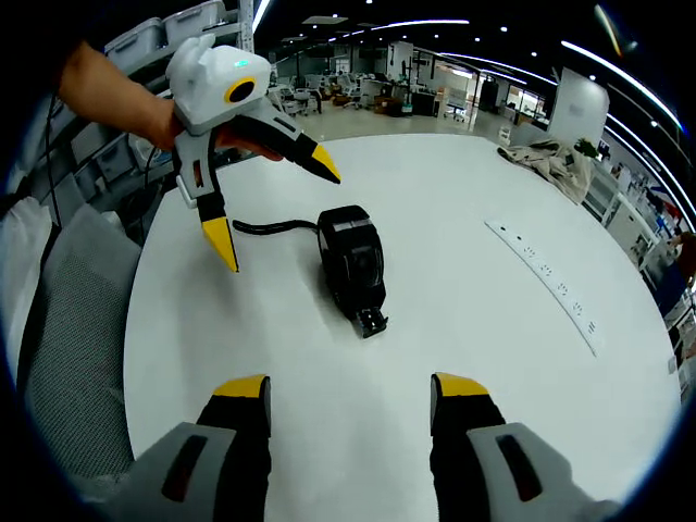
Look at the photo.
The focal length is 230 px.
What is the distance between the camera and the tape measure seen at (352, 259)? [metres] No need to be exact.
roughly 0.18 m
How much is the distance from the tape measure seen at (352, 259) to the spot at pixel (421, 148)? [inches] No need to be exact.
roughly 21 in
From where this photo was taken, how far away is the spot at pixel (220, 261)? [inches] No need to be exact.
roughly 11 in
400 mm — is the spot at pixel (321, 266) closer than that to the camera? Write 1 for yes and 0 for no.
1
